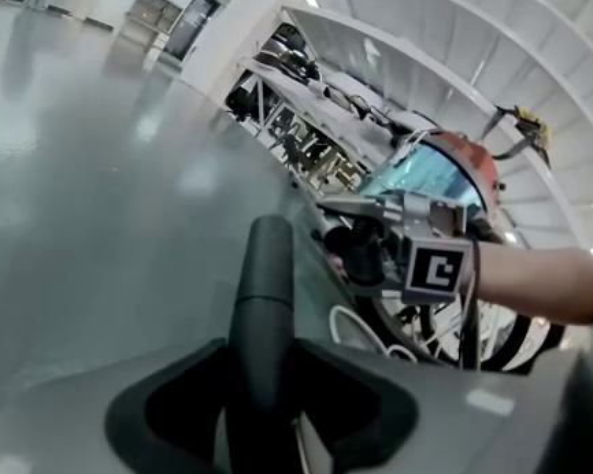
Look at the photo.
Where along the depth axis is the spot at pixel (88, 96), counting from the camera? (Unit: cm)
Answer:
About 20.7 cm
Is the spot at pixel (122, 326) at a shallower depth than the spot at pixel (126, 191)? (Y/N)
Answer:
Y
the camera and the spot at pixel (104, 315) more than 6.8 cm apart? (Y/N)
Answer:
Y
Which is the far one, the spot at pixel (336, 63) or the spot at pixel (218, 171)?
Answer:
The spot at pixel (336, 63)
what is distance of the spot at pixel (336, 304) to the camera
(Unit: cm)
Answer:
About 31.1 cm
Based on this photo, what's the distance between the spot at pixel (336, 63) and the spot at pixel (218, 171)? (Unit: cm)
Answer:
About 151.4 cm
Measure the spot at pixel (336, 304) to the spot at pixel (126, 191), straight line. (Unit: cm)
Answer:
About 31.4 cm
